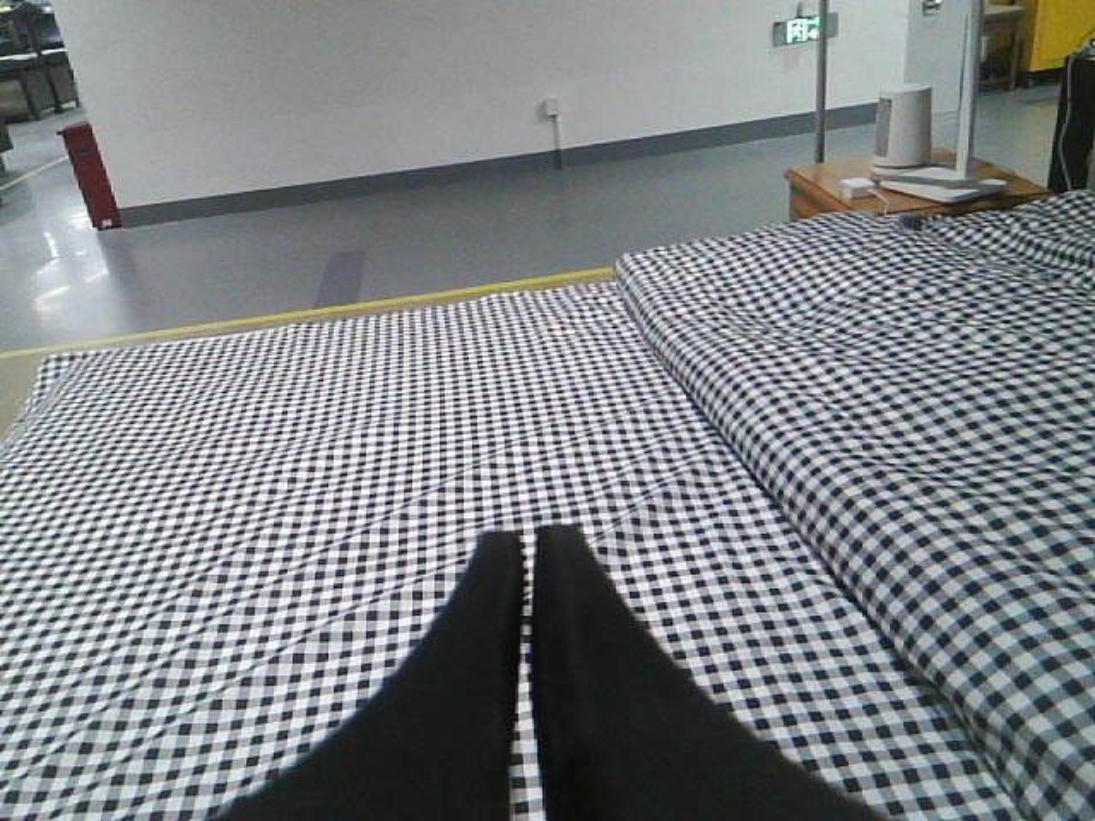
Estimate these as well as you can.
**Is there more horizontal room between the white desk lamp and the right edge of the photo than between it and the left edge?**
no

**If the camera wanted to lean toward the white desk lamp, which way would it lean, left or right?**
right

